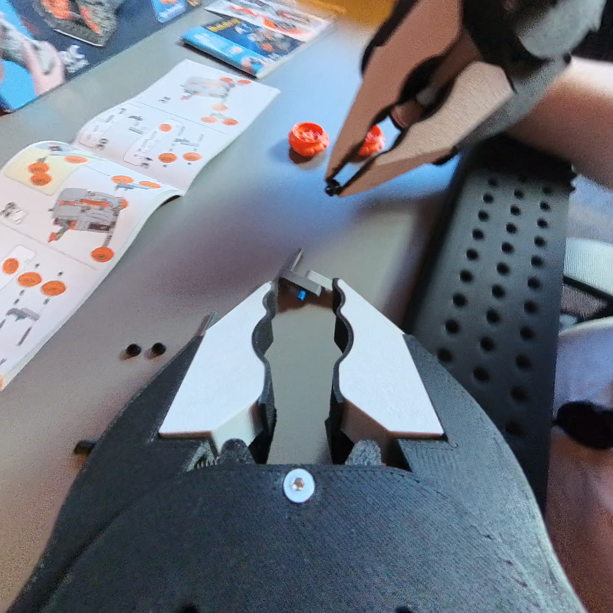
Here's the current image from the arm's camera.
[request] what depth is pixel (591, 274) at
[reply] Roughly 34.0 cm from the viewpoint.
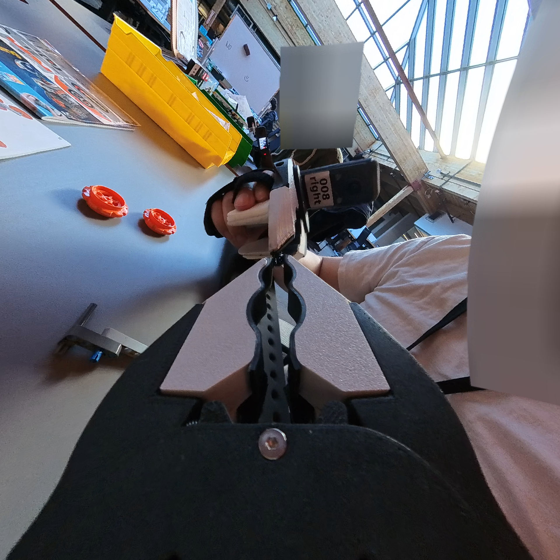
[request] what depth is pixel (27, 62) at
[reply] Roughly 31.1 cm from the viewpoint.
